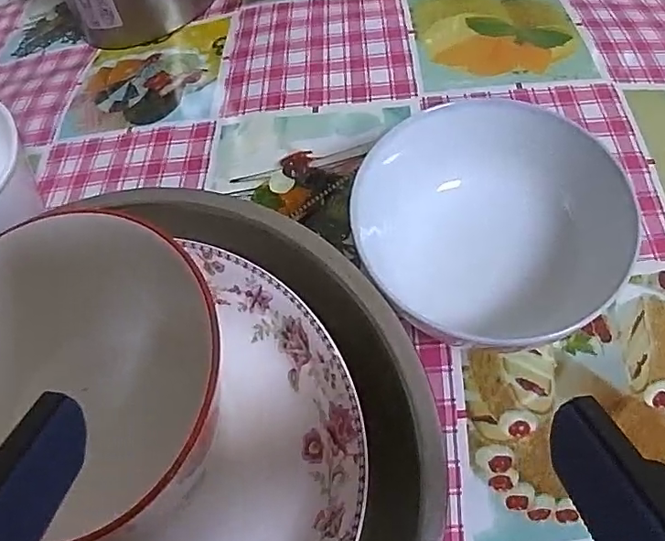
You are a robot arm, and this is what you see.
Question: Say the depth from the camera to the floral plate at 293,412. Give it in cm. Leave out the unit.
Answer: 19.8

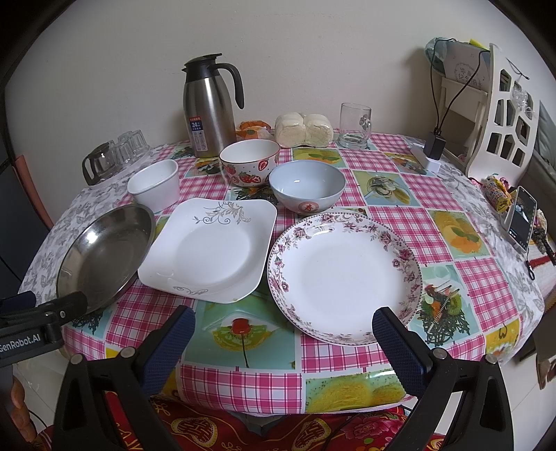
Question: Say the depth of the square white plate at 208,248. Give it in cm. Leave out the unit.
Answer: 28.3

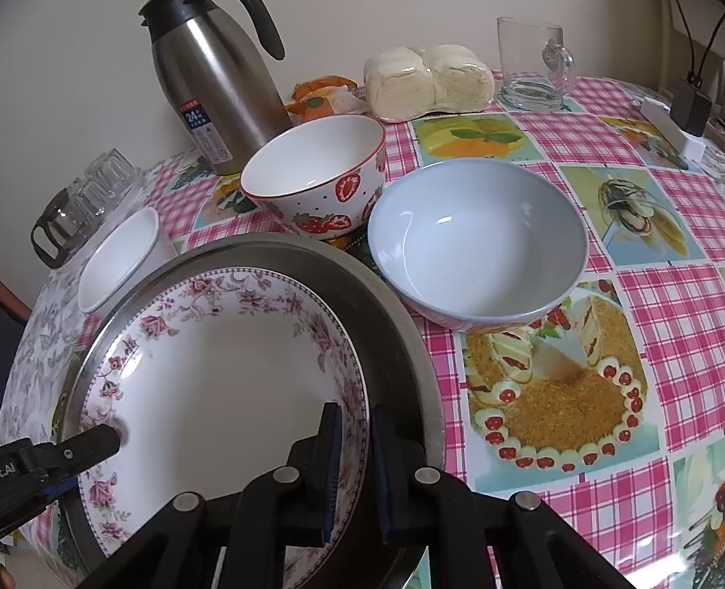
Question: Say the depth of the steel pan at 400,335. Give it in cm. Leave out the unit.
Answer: 12.6

